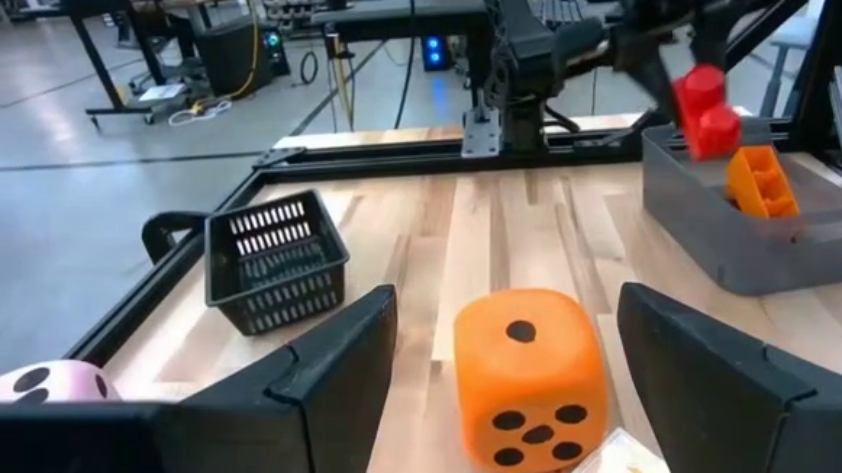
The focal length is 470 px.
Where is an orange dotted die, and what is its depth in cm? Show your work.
Position in the image: (532, 399)
Edges: (459, 388), (603, 373)
Span in pixels = √((603 − 459)² + (388 − 373)²) = 145 px
Actual span ≈ 7.6 cm
Depth = focal length × actual span / span in pixels = 470 × 7.6 / 145 = 24.6 cm
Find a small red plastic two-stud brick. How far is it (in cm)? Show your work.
Position in the image: (710, 116)
Edges: (699, 66), (718, 155)
Span in pixels = √((718 − 699)² + (155 − 66)²) = 91 px
Actual span ≈ 6.7 cm
Depth = focal length × actual span / span in pixels = 470 × 6.7 / 91 = 34.6 cm
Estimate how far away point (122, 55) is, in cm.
476.0
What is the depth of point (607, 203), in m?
0.529
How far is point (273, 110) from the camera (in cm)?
382.3
